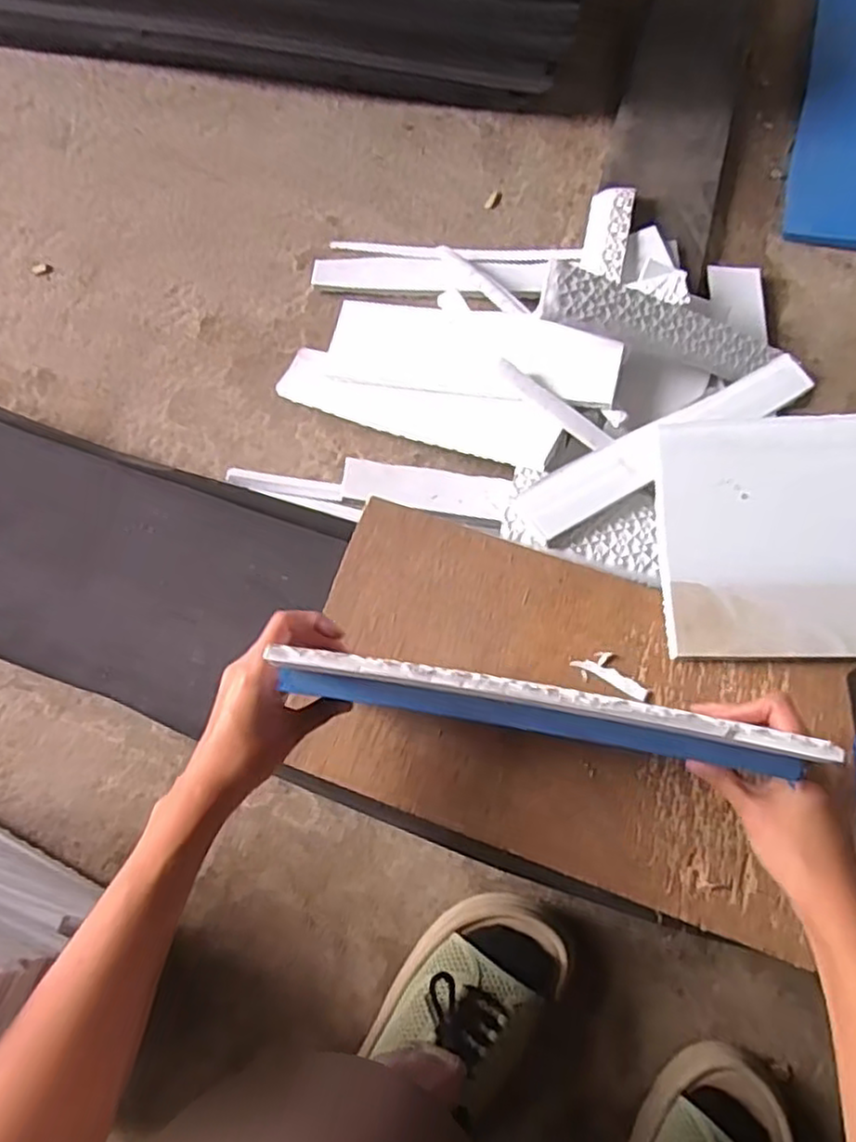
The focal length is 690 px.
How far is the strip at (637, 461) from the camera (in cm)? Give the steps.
Edge pixels: (522, 523), (800, 365)
True span ≈ 27.6 cm
Span in pixels = √((800 − 522)² + (523 − 365)²) = 320 px
Depth = focal length × true span / span in pixels = 690 × 27.6 / 320 = 59.5 cm
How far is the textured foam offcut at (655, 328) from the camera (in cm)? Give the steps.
Edge pixels: (545, 285), (768, 363)
True span ≈ 21.3 cm
Span in pixels = √((768 − 545)² + (363 − 285)²) = 236 px
Depth = focal length × true span / span in pixels = 690 × 21.3 / 236 = 62.3 cm
